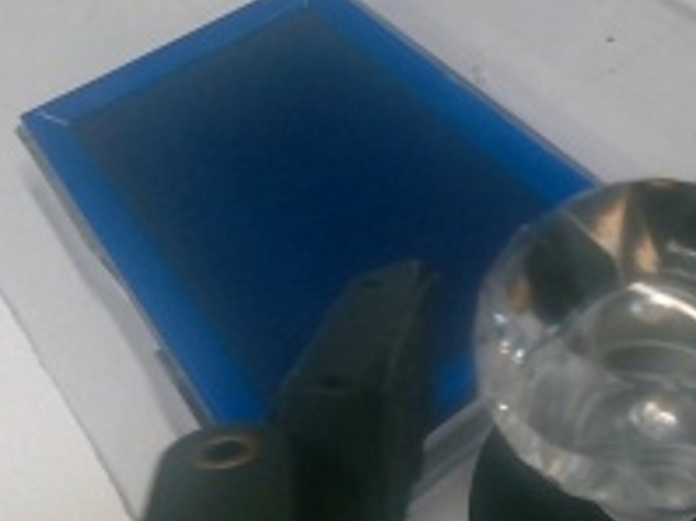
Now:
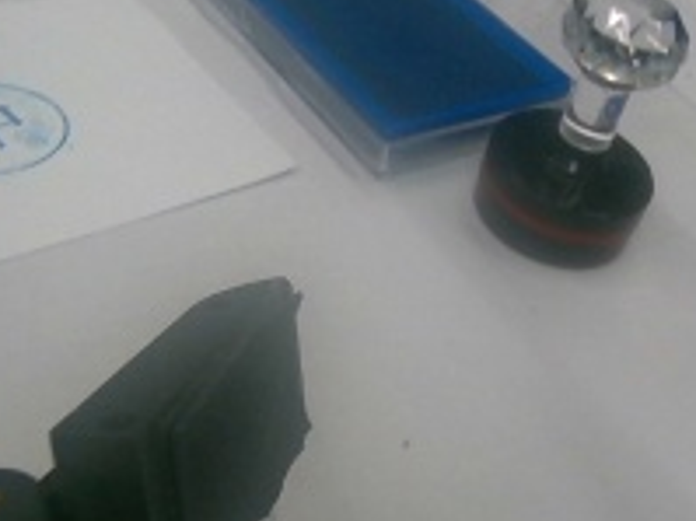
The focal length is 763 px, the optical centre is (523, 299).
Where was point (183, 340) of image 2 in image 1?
on the gripper
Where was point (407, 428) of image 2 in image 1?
out of view
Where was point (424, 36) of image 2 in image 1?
[384, 213]
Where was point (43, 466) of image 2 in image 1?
out of view
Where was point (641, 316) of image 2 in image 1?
out of view
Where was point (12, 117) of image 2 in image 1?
out of view
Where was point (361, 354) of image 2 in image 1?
out of view
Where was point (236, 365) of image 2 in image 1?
on the gripper
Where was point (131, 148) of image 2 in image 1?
out of view
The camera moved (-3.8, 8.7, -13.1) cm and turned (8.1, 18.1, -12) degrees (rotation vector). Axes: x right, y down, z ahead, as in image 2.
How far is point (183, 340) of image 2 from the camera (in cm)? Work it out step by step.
Same point in image 1: it moves with the camera, so can't triangulate
Depth by eye ≈ 8.0 cm
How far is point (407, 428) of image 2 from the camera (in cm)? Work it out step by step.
Same point in image 1: out of view, so can't triangulate
Depth by eye ≈ 17.6 cm
